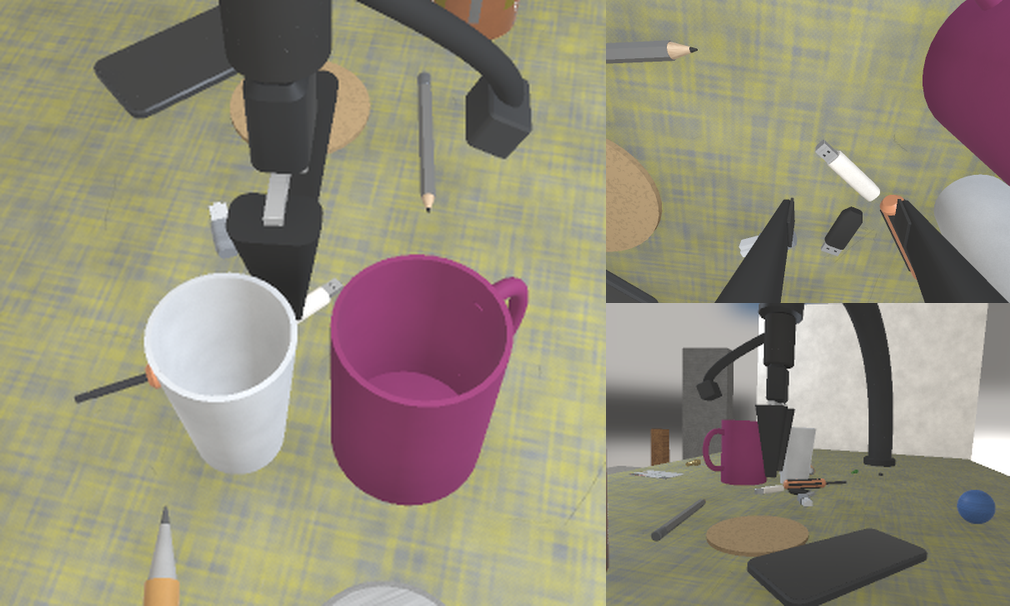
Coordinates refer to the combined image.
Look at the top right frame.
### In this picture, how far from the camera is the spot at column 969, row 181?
The depth is 160 mm.

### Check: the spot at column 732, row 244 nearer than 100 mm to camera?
No

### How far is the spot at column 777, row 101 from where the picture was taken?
The depth is 149 mm.

